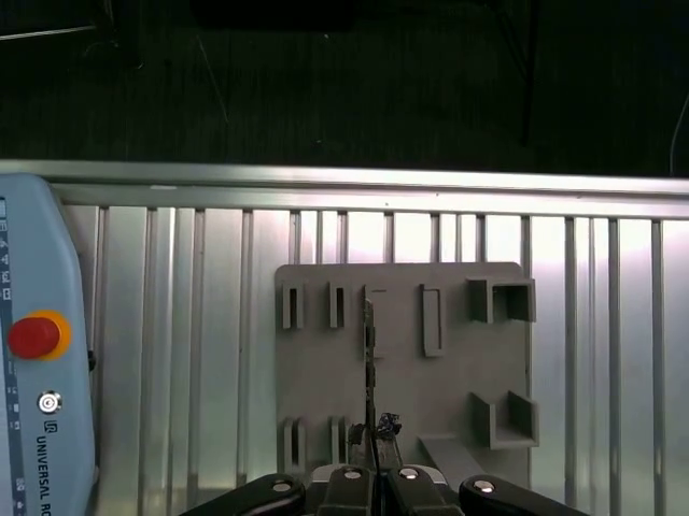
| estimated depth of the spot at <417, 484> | 0.11 meters |
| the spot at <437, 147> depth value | 1.16 meters |
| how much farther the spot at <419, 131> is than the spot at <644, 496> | 0.80 meters |
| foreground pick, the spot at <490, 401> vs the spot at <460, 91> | the spot at <490, 401> |
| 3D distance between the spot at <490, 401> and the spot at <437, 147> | 0.93 meters |
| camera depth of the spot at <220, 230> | 0.35 meters |
